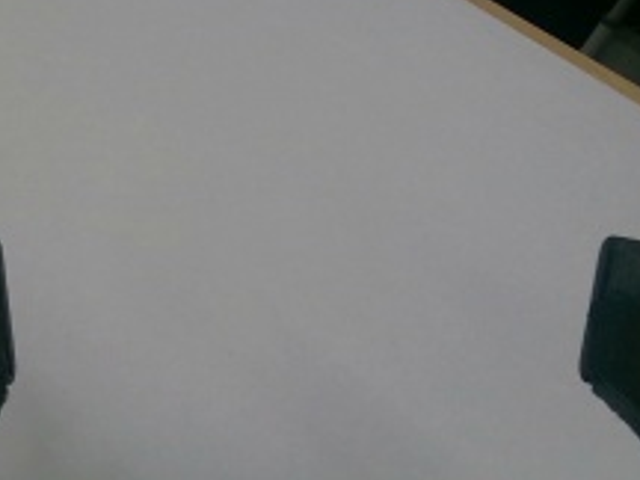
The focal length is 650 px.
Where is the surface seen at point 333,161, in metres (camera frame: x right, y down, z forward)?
(0.005, -0.031, 0.256)

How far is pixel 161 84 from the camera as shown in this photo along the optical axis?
0.820 ft

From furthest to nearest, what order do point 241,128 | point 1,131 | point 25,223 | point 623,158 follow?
1. point 623,158
2. point 241,128
3. point 1,131
4. point 25,223

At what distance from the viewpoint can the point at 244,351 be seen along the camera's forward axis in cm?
17.6

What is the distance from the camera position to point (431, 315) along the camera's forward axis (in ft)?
0.706

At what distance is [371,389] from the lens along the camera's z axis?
18.4cm

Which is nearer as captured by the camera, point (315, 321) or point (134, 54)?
point (315, 321)

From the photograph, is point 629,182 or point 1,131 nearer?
point 1,131

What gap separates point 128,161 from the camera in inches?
8.32

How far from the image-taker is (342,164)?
257 mm

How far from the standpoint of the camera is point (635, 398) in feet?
0.291

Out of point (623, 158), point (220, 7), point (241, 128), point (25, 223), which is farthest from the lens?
point (623, 158)

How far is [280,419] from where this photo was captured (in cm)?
16.6

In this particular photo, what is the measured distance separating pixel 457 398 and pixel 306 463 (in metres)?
0.056

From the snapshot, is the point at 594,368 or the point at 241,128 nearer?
the point at 594,368

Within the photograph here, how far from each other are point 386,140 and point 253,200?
3.31 inches

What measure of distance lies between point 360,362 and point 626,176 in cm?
21.6

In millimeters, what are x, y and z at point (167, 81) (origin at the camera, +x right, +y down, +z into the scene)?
(-62, -64, 254)

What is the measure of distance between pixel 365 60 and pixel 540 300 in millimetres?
153

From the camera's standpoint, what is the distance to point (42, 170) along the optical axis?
193 millimetres

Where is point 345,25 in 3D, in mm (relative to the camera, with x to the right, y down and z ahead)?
(13, -118, 354)

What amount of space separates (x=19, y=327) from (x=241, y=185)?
0.312ft

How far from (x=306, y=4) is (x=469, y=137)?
4.78 inches
